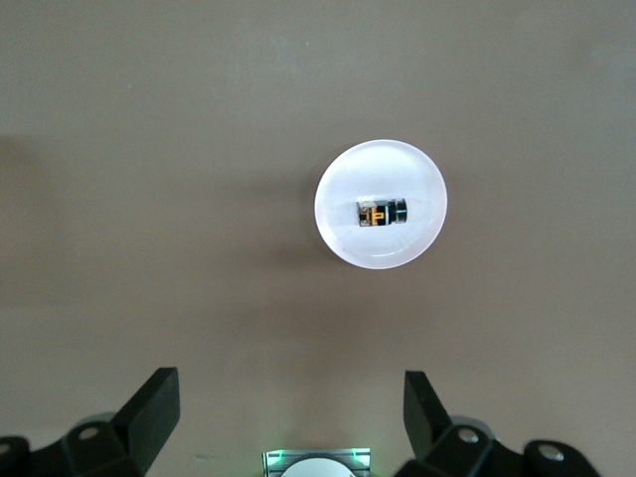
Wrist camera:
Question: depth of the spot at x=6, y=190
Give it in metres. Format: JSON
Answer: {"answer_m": 0.548}

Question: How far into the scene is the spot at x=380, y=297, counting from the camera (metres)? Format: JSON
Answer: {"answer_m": 0.598}

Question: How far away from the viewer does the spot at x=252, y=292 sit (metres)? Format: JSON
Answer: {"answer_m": 0.596}

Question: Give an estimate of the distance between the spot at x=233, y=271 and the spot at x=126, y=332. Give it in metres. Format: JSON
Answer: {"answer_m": 0.208}

